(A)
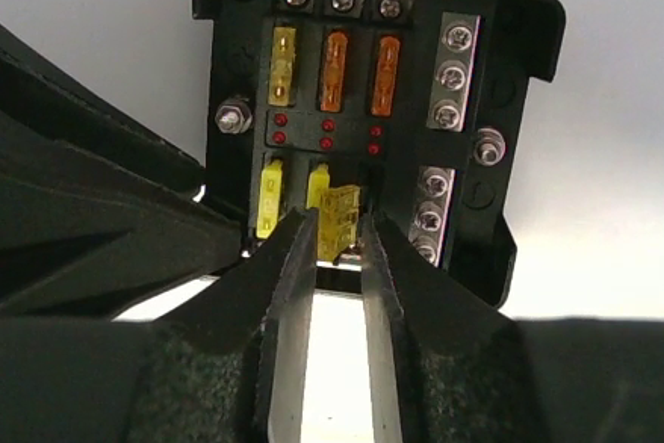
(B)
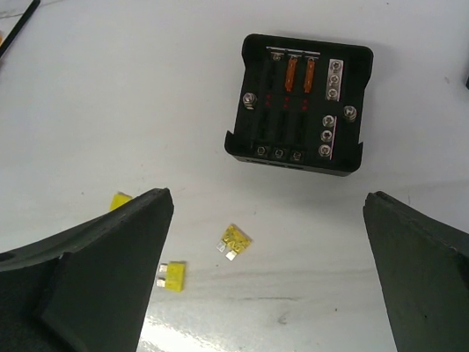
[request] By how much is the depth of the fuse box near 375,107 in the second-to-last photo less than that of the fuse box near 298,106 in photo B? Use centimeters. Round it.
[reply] 9 cm
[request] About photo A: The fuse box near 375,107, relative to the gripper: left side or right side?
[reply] right
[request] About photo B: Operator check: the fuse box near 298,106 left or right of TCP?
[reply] right
